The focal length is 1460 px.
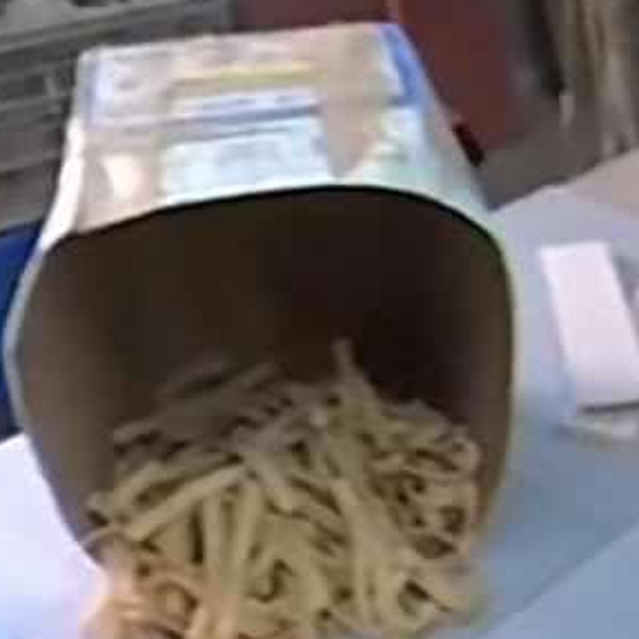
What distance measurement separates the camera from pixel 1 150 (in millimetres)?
2211

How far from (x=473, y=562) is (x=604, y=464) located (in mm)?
142

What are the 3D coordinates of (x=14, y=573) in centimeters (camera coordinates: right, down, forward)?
(-19.3, 16.0, 94.5)

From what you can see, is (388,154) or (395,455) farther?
(395,455)

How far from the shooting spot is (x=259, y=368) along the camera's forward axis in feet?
3.688

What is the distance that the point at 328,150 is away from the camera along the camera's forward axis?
0.844 metres

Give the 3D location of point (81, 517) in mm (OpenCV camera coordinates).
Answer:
(-147, 122, 918)

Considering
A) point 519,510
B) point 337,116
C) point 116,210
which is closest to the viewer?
point 116,210

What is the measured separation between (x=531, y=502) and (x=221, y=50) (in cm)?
36.7

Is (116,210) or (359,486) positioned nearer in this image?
(116,210)

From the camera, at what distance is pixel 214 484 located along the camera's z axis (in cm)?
91.6

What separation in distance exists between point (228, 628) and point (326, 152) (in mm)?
282

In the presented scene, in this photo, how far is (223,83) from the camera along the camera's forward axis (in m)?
0.936

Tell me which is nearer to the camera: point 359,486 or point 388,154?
point 388,154

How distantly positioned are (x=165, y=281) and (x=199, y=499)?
0.697 feet

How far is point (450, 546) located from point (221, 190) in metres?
0.288

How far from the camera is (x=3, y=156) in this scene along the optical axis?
7.279 ft

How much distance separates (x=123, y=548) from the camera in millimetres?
909

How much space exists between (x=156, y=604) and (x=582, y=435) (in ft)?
1.087

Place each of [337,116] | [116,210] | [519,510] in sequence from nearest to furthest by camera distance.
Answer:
[116,210], [337,116], [519,510]

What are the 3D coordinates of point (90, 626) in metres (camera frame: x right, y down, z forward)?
(-0.138, 0.185, 0.900)

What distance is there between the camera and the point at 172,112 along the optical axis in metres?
0.906

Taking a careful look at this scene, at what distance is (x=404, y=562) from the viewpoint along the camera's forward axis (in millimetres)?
899
